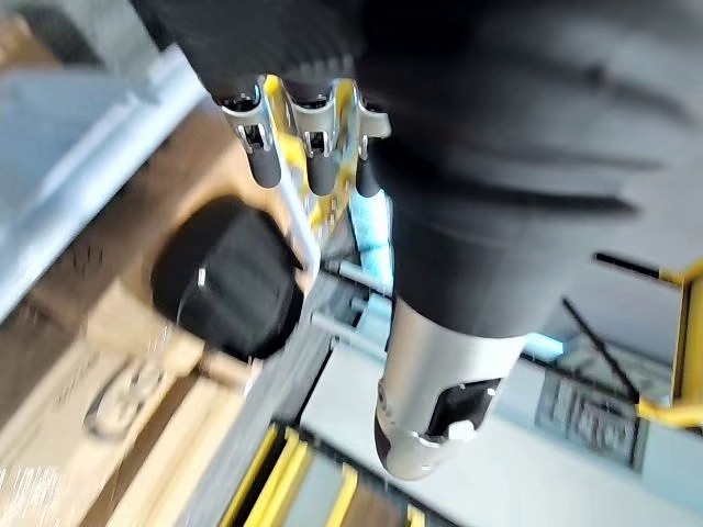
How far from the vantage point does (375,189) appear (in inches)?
5.86

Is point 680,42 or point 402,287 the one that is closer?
point 680,42

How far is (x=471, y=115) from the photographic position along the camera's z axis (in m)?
0.051

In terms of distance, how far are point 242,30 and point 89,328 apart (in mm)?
255

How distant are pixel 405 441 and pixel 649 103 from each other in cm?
12.3

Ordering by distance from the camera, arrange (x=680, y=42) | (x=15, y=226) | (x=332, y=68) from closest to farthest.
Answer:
(x=680, y=42)
(x=332, y=68)
(x=15, y=226)

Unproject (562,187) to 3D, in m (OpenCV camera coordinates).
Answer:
(0.034, -0.014, 0.055)

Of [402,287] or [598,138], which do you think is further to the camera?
[402,287]

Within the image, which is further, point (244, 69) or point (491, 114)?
point (244, 69)

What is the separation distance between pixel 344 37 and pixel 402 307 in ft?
0.206

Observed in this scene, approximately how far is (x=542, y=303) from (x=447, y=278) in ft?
0.075

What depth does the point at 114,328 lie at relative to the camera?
251 mm

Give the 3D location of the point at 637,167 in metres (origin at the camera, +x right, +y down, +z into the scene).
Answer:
(0.044, -0.017, 0.053)

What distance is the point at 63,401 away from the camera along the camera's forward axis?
23.4cm

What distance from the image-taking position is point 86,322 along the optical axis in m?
0.236

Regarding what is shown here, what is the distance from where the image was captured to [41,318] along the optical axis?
24.2 centimetres

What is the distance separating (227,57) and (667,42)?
0.285ft

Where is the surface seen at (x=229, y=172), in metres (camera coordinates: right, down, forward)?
(-0.122, -0.092, 0.307)

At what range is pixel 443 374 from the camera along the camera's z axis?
0.321ft

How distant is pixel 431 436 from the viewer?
0.121m

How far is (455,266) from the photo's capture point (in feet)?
0.235

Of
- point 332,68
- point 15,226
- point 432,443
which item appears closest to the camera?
point 332,68

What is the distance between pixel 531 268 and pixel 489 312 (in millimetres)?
15
